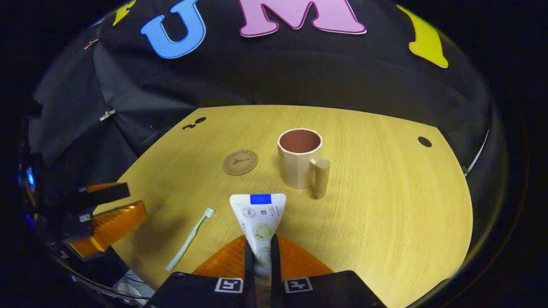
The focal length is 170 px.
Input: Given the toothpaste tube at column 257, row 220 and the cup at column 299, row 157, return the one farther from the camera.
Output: The cup
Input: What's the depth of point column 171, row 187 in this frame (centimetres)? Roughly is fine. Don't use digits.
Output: Thirty-six centimetres
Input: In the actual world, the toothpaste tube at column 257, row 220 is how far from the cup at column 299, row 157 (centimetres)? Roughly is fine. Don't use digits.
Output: Fourteen centimetres
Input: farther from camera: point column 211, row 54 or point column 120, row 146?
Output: Point column 120, row 146
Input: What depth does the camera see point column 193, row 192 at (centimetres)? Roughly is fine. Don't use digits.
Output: Thirty-four centimetres
